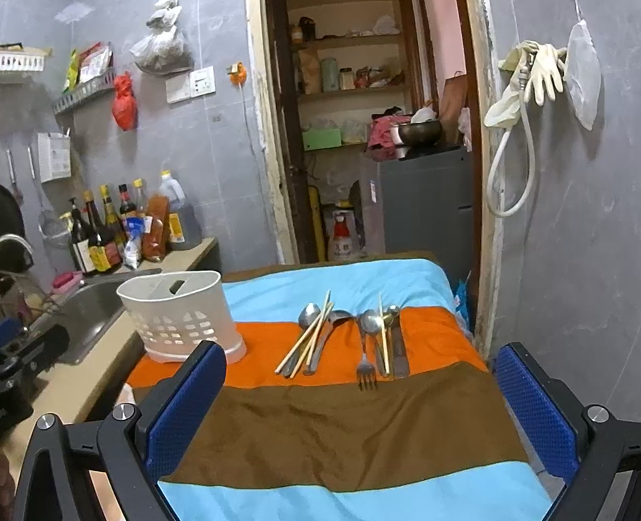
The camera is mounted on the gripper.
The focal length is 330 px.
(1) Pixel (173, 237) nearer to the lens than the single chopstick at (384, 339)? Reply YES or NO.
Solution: NO
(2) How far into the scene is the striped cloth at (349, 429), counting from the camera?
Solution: Roughly 31 cm
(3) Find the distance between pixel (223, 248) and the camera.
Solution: Roughly 107 cm
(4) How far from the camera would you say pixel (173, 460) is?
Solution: Roughly 7 cm
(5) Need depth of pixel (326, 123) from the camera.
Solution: Roughly 214 cm
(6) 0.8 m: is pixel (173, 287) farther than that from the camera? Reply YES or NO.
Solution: NO
